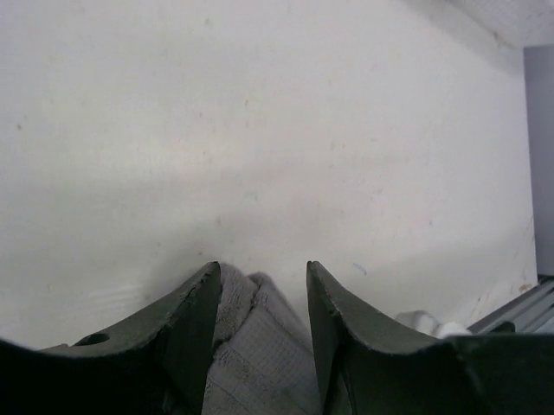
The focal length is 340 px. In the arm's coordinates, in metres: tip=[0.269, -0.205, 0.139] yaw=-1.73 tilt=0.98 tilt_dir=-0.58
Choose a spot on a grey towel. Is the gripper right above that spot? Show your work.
Grey towel: pixel (273, 375)
Where the gripper would land: (181, 244)
Gap right in the picture: about 0.063 m
Gap up in the picture: about -0.104 m
Picture right, in the arm's axes = (cos(yaw), sin(yaw)) = (cos(-1.73), sin(-1.73)) = (-0.159, -0.987)
Picture up, in the arm's axes = (-sin(yaw), cos(yaw)) = (0.987, -0.159)
Move = gap right * picture right + gap up * picture up = 0.063 * (-0.159, -0.987) + (-0.104) * (0.987, -0.159) = (-0.113, -0.046) m
Target = tip + move = (0.269, -0.205) + (-0.113, -0.046) = (0.156, -0.251) m
Length of the move = sqrt((-0.113)^2 + (-0.046)^2) = 0.122 m
Lined up (within 0.02 m)? 0.122 >= 0.02, so no
